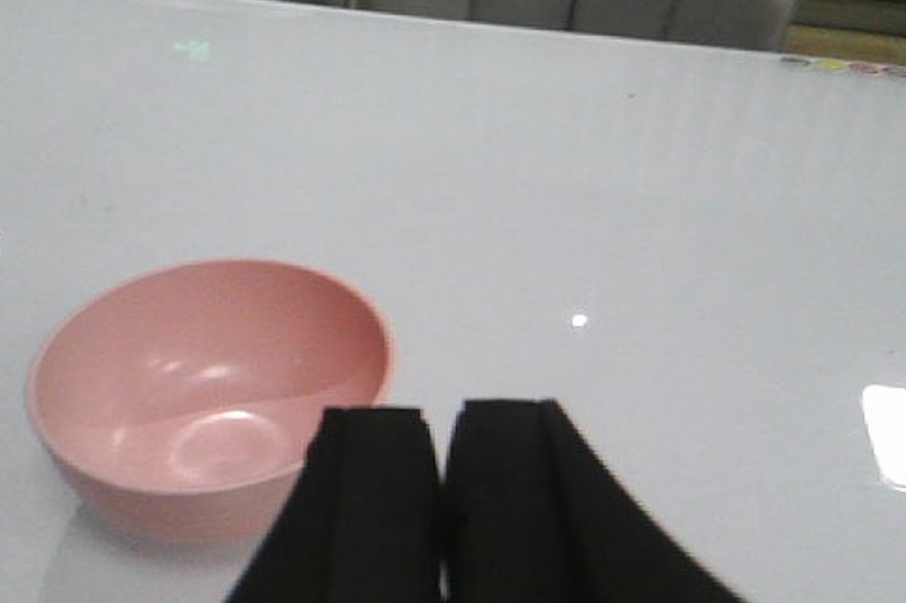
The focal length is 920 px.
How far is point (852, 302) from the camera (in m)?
0.510
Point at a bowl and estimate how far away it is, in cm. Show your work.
Pixel: (181, 392)
Edges: (91, 507), (304, 268)
Apparent size = sqrt((304 - 91)**2 + (507 - 268)**2) = 320 px
Physical size ~ 13.3 cm
Distance = focal length * physical size / apparent size = 920 * 13.3 / 320 = 38.2 cm
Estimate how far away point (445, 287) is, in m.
0.504
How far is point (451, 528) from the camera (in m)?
0.097
